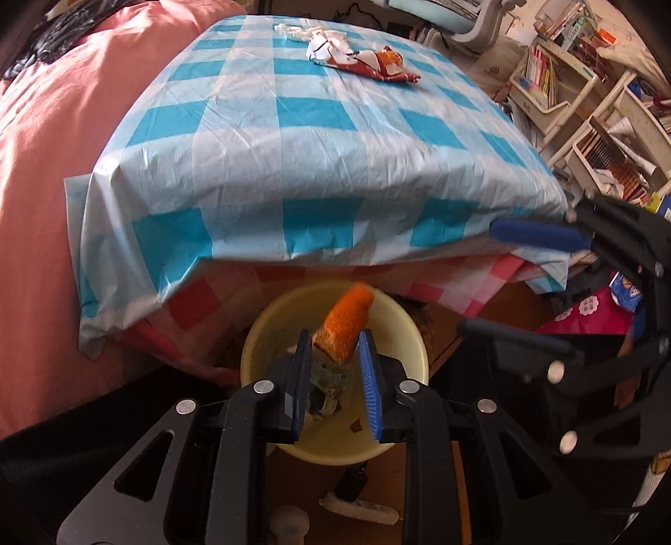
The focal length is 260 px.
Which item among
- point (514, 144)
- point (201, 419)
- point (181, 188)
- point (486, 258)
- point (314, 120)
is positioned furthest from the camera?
point (486, 258)

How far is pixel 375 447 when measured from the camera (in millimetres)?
244

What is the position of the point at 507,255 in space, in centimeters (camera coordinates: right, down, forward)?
(25.1, -2.4, 31.4)

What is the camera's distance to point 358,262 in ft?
0.74

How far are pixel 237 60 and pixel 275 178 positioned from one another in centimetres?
20.1

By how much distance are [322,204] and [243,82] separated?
144 mm

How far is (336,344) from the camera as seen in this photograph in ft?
0.39

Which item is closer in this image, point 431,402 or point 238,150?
point 431,402

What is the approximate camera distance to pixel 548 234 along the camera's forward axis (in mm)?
95

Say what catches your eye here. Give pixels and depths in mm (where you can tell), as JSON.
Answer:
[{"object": "blue checked tablecloth", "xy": [293, 146], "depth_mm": 144}, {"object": "pink bed", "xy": [50, 146]}, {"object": "orange peel", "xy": [347, 325], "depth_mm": 124}, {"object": "white power strip", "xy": [360, 507]}, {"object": "red snack wrapper", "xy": [373, 63], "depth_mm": 208}, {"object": "yellow bin", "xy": [268, 327], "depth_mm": 283}]

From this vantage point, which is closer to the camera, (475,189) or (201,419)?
(201,419)

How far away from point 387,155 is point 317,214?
0.213ft

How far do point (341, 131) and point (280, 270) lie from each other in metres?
0.17

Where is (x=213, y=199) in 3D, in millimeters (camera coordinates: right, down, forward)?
(-77, -47, 147)

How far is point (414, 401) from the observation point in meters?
0.07

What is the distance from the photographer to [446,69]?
336 mm

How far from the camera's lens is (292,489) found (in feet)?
1.21

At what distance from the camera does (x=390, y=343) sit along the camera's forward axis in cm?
35.5
